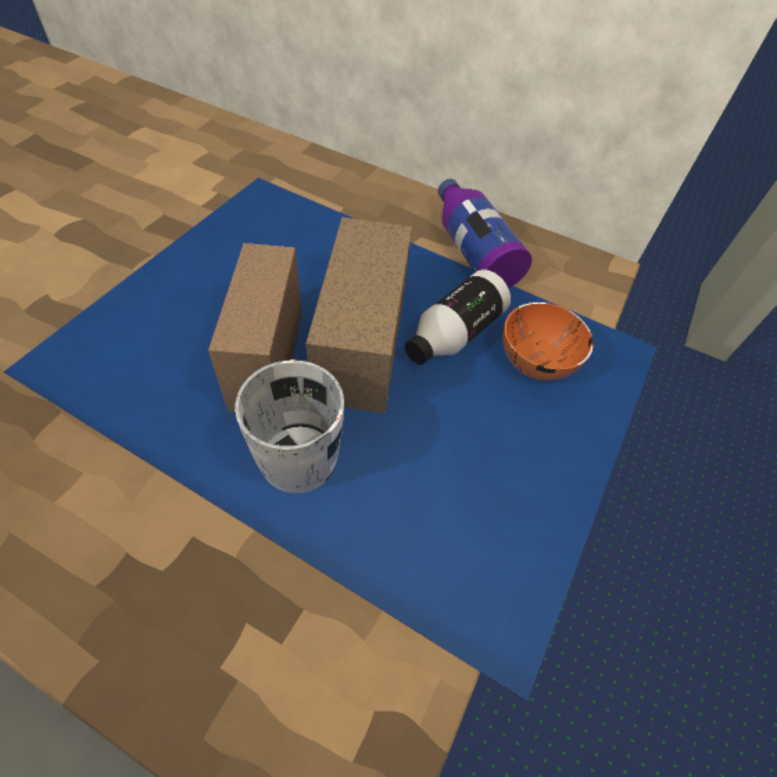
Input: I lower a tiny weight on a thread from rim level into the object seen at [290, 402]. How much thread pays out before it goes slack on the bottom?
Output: about 0.096 m
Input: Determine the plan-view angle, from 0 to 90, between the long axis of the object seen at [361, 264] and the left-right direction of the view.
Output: about 83 degrees
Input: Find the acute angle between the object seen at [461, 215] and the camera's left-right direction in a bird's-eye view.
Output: about 69 degrees
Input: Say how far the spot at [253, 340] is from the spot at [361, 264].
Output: about 0.145 m
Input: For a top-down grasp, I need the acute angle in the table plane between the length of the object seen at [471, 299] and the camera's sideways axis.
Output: about 47 degrees
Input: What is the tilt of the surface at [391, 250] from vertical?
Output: about 90 degrees
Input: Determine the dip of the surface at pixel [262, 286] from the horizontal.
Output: about 0 degrees
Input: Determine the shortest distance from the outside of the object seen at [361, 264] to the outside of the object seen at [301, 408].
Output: about 0.021 m
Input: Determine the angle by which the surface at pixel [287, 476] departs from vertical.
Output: about 5 degrees
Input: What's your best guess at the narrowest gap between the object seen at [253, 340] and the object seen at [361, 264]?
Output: about 0.029 m
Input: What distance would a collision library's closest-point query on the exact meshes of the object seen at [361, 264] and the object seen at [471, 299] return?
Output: about 0.010 m
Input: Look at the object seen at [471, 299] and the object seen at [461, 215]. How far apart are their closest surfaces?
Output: about 0.011 m
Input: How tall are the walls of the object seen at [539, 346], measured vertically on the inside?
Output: about 0.041 m
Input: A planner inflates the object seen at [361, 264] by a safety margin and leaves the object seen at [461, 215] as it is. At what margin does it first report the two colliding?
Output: about 0.085 m
